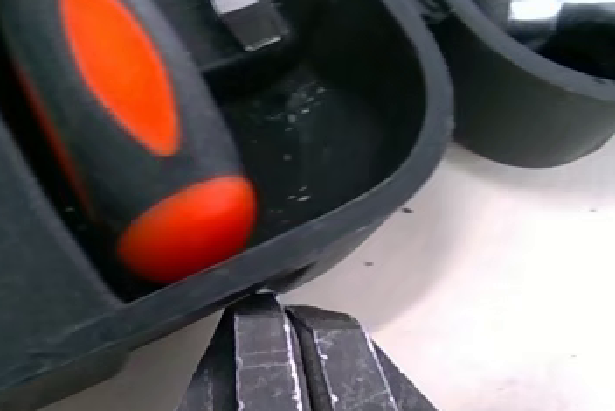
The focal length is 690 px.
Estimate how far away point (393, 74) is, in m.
0.117
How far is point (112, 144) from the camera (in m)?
0.096
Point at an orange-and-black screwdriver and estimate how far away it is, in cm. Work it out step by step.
Pixel: (121, 98)
Edge pixels: (29, 100), (171, 28)
Size in pixels = sqrt((171 - 29)^2 + (100 - 28)^2) = 159 px
Real size: about 2.4 cm
Distance from the camera = focal length * real size / size in pixels = 690 * 2.4 / 159 = 10.4 cm
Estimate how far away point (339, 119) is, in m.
0.127
